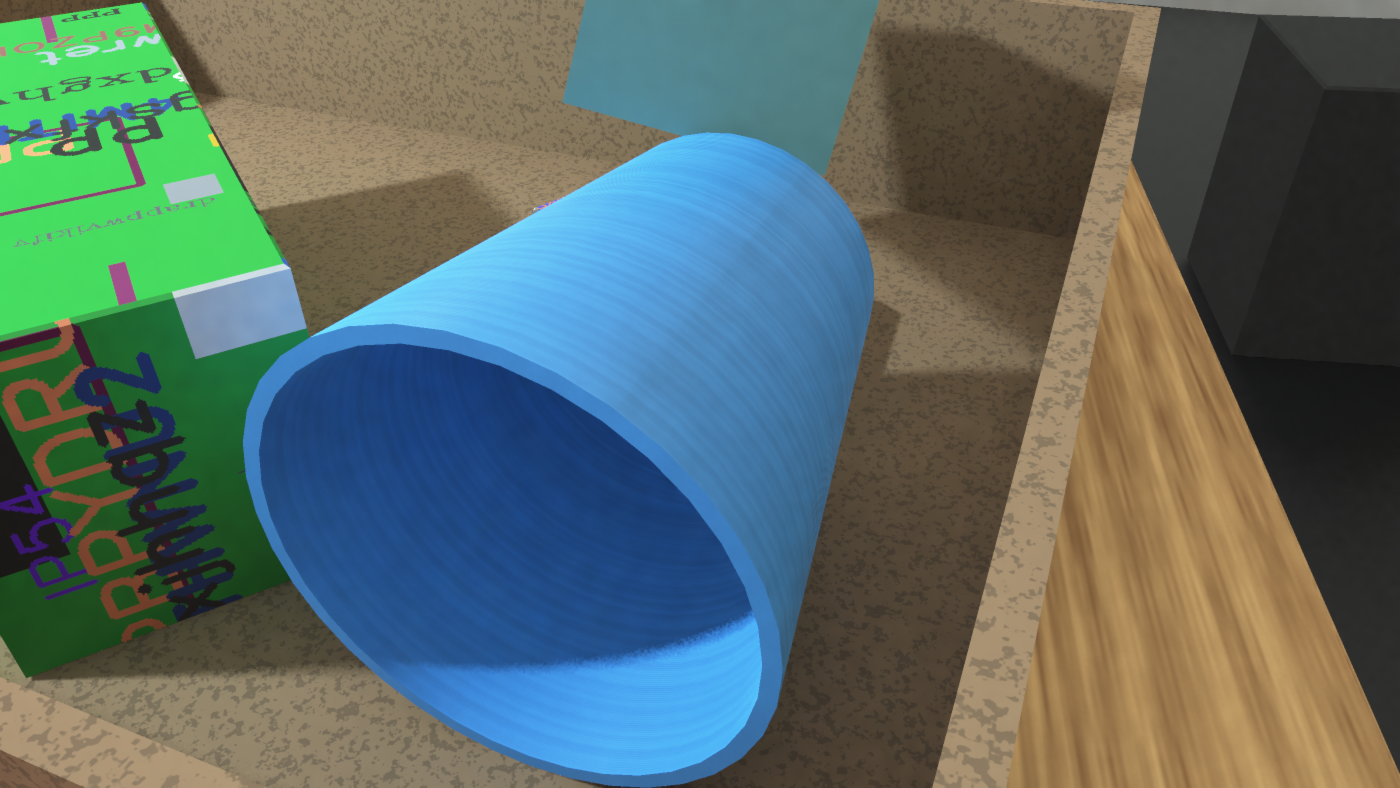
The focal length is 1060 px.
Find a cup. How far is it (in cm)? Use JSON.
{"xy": [545, 506], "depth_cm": 22.0}
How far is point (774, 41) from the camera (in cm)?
21.7
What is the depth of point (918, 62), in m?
0.329
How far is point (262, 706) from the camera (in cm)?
20.0
